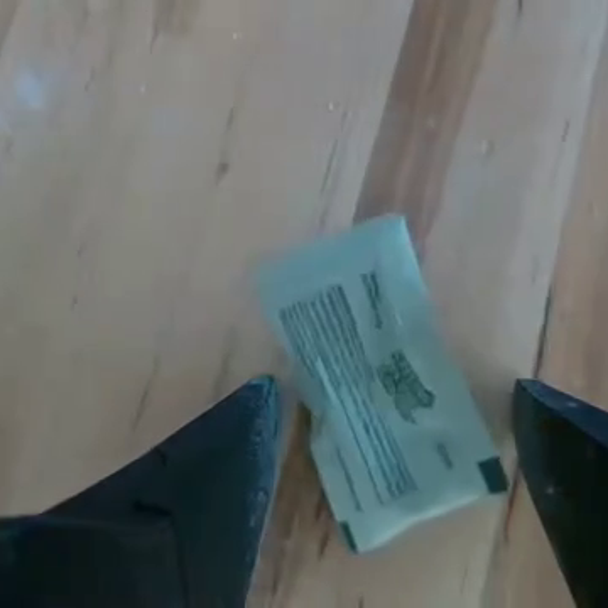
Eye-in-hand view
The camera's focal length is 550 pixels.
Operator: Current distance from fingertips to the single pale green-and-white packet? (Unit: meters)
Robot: 0.006 m
